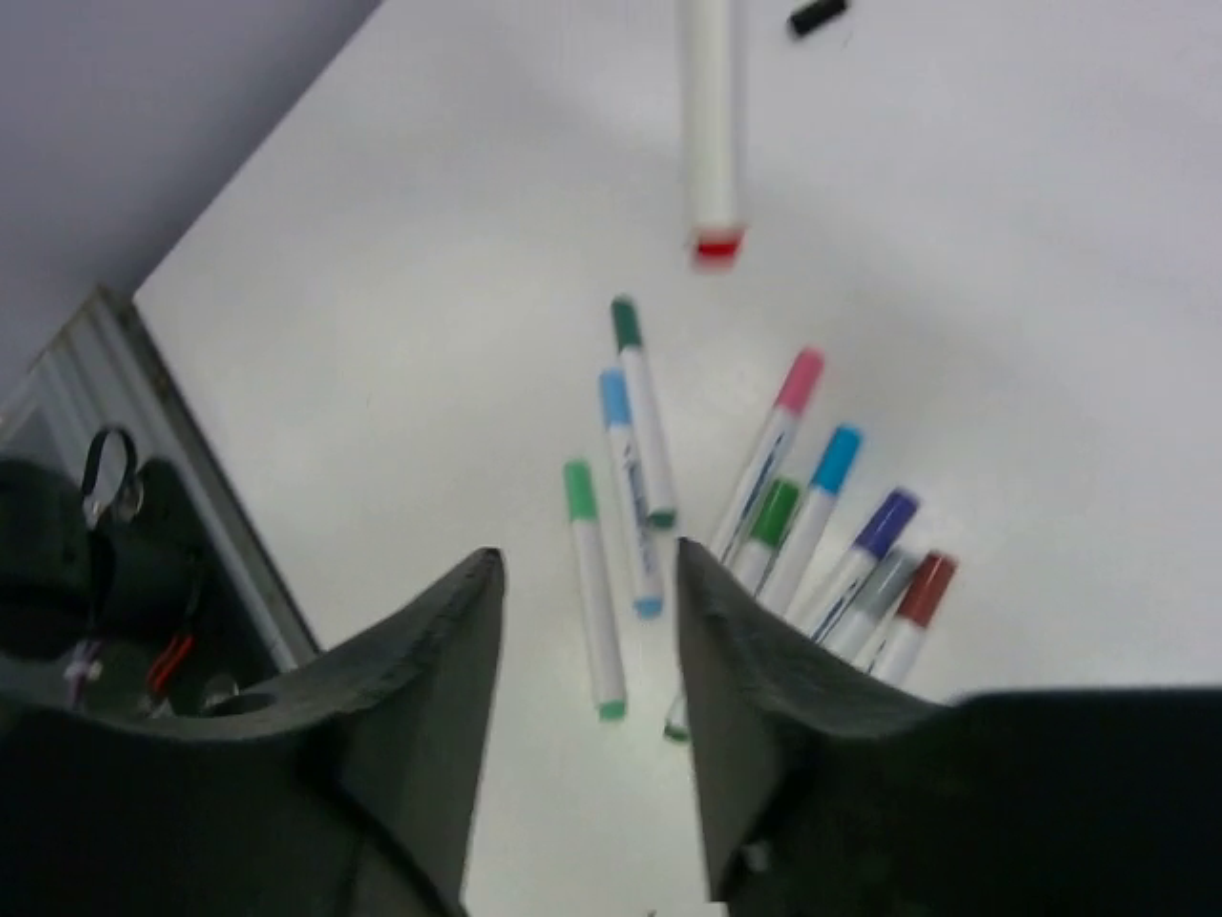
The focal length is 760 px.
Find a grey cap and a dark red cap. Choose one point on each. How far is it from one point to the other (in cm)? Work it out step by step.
Grey cap: pixel (888, 581), depth ≈ 30.2 cm
Dark red cap: pixel (936, 572), depth ≈ 29.7 cm
Difference in the image plane ≈ 1.8 cm
Depth difference = 30.2 − 29.7 = 0.5 cm
Distance = √(difference in the image plane² + depth difference²) = √(1.8² + 0.5²) = 1.9 cm
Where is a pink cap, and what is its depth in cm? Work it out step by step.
Location: (808, 363)
Opposite edges: (788, 409), (814, 349)
Size in the image = √((814 − 788)² + (409 − 349)²) = 65 px
Real size ≈ 3.0 cm
Distance = focal length × real size / size in the image = 760 × 3.0 / 65 = 35.1 cm
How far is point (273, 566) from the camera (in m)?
0.445
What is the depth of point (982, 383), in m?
0.312
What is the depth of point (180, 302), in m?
0.548
